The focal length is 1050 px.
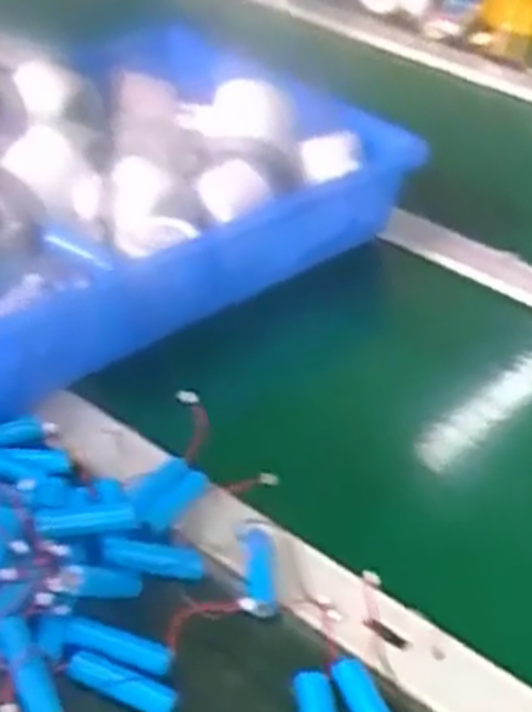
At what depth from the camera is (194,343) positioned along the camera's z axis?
82.0 cm

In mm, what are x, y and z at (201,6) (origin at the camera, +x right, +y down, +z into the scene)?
(-80, -425, 1329)

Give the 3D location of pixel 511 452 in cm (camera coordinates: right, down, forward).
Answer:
(17.6, 7.0, 76.0)

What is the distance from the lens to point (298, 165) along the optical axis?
2.500ft

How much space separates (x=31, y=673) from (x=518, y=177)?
2.724ft

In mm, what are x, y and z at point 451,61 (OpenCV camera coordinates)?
(193, -305, 1137)

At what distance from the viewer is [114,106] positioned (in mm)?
824

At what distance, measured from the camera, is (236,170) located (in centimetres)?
73.7

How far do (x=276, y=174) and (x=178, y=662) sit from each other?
40.3cm

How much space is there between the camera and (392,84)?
46.34 inches

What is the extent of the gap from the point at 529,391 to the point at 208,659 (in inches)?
14.69

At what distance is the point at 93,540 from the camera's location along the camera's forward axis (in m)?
0.507

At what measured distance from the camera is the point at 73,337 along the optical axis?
2.073ft

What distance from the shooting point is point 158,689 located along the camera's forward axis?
0.459m

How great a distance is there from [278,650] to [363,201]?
0.356m

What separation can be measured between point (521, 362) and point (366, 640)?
0.319m

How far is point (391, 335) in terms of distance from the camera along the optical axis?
31.20 inches
